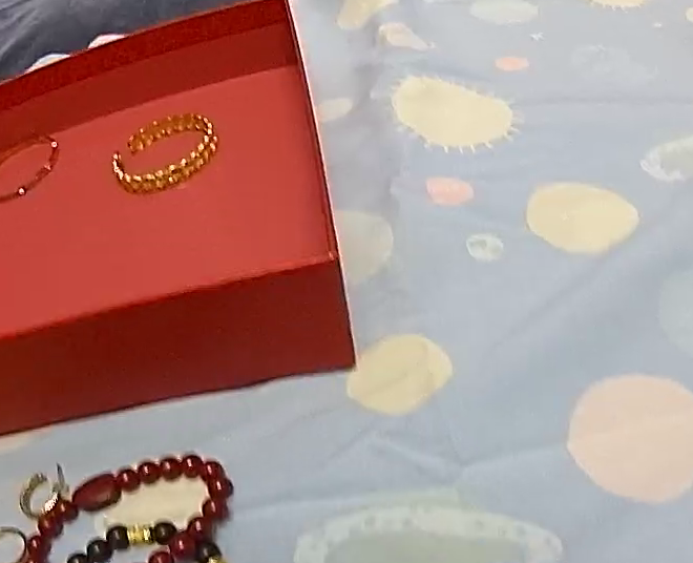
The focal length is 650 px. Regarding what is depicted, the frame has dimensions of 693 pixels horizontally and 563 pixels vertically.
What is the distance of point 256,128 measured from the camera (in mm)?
334

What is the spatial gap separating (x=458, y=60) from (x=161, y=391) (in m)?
0.258

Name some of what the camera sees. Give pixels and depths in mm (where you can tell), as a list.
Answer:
- dark red bead bracelet (133, 519)
- thin rose-gold bangle (17, 169)
- gold chain bracelet (165, 149)
- red tray (90, 374): 199 mm

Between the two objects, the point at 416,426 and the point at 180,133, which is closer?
the point at 416,426

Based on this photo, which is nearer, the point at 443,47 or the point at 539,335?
the point at 539,335

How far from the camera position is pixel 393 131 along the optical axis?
300mm

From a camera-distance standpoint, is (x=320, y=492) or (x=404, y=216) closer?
(x=320, y=492)

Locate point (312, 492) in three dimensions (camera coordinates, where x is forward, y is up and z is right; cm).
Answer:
(18.5, -6.2, -1.0)

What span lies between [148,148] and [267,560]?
244 millimetres

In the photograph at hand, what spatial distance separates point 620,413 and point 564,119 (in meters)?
0.171

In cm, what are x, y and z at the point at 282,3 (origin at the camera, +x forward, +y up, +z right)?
(35.2, 16.2, -3.3)

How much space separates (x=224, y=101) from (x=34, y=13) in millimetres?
707

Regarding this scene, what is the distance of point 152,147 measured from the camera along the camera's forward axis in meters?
0.341

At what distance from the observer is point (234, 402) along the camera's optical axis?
21.2cm

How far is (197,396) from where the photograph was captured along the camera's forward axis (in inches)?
8.48

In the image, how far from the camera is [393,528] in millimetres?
173

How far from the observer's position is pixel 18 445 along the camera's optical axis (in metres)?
0.213

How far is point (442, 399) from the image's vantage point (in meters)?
0.200
